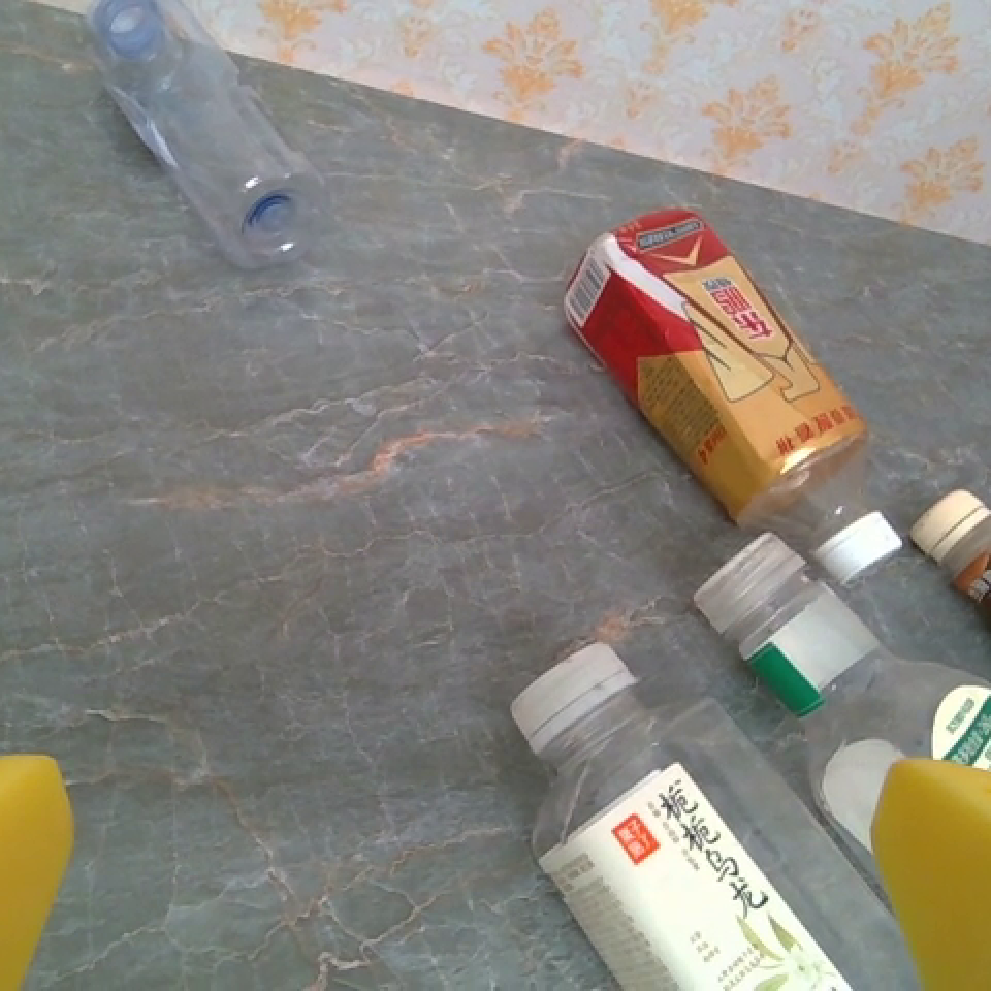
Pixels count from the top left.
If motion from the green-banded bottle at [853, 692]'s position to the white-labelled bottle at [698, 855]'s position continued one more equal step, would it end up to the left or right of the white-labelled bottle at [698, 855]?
left
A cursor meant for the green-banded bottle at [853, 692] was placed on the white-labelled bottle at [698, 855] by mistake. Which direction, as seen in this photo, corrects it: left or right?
right
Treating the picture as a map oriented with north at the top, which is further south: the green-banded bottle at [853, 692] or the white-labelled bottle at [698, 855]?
the white-labelled bottle
